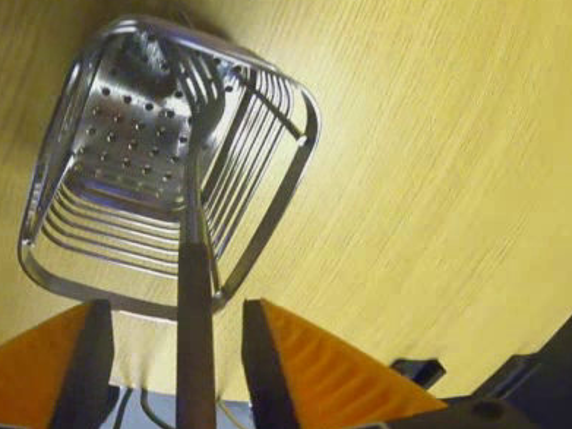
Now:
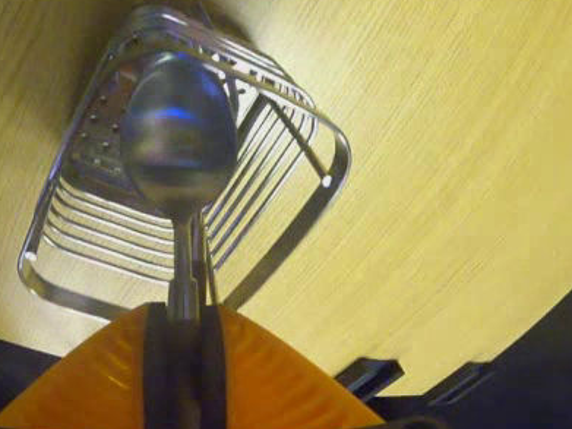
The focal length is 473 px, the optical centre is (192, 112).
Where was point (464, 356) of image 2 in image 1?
[507, 350]
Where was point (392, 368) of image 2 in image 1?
[433, 367]
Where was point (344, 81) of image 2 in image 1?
[329, 71]
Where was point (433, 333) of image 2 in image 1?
[470, 327]
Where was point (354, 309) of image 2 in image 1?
[382, 307]
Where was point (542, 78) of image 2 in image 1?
[529, 49]
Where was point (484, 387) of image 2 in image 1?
[535, 379]
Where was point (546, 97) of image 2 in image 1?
[538, 68]
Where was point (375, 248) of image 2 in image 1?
[392, 240]
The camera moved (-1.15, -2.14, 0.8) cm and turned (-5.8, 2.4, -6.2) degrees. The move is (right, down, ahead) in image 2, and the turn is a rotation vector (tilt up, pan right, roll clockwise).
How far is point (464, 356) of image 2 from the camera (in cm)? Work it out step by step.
Match in image 1: (507, 350)
Lens distortion: too large to triangulate
Depth by eye ≈ 36.0 cm
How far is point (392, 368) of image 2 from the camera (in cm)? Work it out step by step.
Match in image 1: (433, 367)
Lens distortion: too large to triangulate
Depth by eye ≈ 33.7 cm
